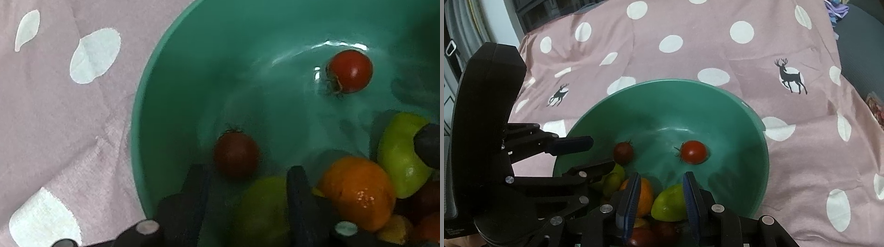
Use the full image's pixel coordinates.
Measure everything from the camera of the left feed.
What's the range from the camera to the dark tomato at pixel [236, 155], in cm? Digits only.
16.4
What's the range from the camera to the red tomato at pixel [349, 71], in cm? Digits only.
18.0
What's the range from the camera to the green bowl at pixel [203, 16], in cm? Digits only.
15.7
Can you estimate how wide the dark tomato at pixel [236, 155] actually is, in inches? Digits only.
1.1
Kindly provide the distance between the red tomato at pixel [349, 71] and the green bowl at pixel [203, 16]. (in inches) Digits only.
3.9
